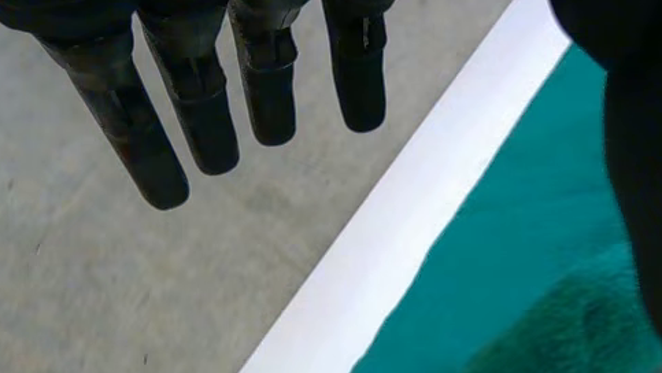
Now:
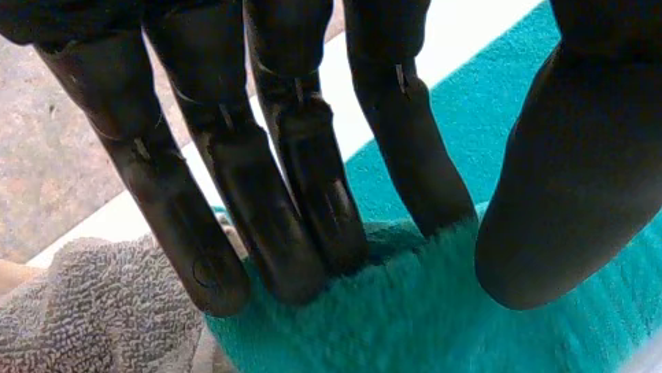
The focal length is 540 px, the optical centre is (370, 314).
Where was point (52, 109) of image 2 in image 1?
[145, 360]
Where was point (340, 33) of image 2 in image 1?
[355, 211]
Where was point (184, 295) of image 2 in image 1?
out of view
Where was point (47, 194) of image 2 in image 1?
out of view
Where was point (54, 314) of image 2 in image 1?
out of view
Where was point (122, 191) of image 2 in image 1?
out of view
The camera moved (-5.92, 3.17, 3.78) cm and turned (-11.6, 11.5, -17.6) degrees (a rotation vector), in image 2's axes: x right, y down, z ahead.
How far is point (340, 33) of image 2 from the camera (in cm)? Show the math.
In image 1: (355, 211)
Lens distortion: small
With the camera's turn undone = (355, 211) rotated by (11.6, -11.5, 17.6) degrees = (294, 72)
Disparity in x = 294 - 340 = -46 px
Pixels from centre = 294 - 370 = -76 px
Depth = (focal length * move right - pixels from centre * move ahead) / disparity = (540 * (-5.92) - (-76) * 3.78) / (-46) = (-3196.8 - (-287.28)) / (-46) = -2909.52 / (-46) = 63.3 cm
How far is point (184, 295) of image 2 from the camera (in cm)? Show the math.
In image 1: out of view, so can't triangulate
Depth by eye: about 19.9 cm
